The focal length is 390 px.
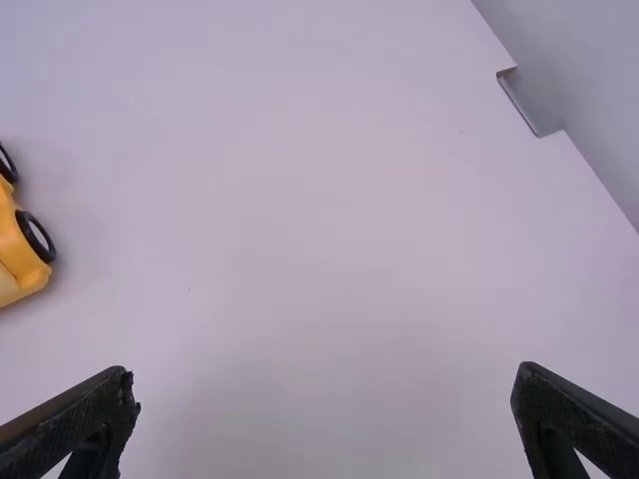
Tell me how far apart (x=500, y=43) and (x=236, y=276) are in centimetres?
30.3

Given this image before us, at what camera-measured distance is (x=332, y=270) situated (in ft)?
0.74

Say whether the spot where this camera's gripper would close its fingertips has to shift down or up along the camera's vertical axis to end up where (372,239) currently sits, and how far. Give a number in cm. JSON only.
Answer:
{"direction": "up", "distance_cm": 3.7}

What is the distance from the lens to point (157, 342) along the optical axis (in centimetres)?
19.3

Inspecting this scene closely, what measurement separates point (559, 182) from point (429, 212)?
11.8 cm

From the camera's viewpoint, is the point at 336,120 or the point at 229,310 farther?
the point at 336,120

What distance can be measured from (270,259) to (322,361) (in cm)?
6.2

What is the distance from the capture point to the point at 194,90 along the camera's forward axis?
247 mm

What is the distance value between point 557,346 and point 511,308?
37mm

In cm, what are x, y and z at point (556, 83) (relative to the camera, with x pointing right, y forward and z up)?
(20.0, 32.8, 13.6)

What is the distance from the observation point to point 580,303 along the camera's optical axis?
0.26 m

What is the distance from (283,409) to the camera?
0.20m

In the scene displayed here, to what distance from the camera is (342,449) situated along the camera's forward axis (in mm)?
195

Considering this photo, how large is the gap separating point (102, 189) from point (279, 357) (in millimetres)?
133

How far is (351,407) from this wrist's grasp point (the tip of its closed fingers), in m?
0.12

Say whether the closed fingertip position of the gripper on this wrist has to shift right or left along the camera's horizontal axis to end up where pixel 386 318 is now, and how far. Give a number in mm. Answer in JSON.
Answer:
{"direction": "right", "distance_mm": 37}

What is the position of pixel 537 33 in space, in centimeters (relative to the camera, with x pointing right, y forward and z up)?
(18.4, 32.9, 17.9)

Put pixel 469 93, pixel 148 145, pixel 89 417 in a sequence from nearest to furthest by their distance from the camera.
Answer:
pixel 89 417 → pixel 148 145 → pixel 469 93

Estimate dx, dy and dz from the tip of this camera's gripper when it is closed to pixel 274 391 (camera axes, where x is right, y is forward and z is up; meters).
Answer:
(-0.024, 0.103, -0.040)

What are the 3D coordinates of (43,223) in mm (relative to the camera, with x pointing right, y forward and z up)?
(-143, 200, 11)

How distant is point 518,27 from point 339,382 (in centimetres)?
33.9

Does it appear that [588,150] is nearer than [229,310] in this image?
No

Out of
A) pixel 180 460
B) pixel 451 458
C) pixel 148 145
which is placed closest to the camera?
pixel 180 460

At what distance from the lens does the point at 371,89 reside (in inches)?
11.06

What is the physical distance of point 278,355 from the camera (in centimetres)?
20.4

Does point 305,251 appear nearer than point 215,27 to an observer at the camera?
Yes

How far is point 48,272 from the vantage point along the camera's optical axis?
17.9 centimetres
